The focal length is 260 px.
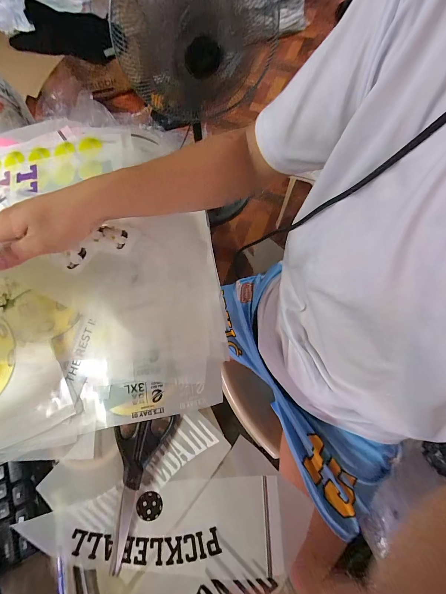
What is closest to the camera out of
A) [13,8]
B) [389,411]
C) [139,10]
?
[389,411]

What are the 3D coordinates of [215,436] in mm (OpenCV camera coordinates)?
(-10, 170, 317)

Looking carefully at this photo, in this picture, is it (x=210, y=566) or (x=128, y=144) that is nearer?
(x=210, y=566)

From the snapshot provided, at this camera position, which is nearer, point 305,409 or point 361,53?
point 361,53

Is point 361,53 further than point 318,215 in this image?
No

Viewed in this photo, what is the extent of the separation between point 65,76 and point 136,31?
501 millimetres

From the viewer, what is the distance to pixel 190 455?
0.314 meters

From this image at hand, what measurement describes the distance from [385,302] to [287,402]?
0.312 m

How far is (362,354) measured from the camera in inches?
14.74

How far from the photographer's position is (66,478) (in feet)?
0.976

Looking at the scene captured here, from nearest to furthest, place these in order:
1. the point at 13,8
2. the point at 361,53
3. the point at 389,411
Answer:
1. the point at 361,53
2. the point at 389,411
3. the point at 13,8

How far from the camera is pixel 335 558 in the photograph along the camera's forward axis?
481mm

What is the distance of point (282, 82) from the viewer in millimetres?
2100

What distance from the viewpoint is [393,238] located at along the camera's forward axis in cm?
23.7

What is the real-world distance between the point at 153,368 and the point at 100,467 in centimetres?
12.6

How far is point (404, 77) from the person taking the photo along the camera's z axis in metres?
0.180

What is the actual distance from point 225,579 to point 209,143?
48.4 centimetres

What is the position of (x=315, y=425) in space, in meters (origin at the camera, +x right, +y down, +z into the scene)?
(0.171, 0.239, 0.486)

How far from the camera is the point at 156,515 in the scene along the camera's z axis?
0.982ft

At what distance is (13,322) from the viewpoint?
33.7 cm

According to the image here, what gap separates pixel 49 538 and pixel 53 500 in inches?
1.34

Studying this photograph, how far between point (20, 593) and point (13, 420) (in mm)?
165

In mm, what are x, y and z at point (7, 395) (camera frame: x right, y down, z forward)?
(-261, 119, 317)
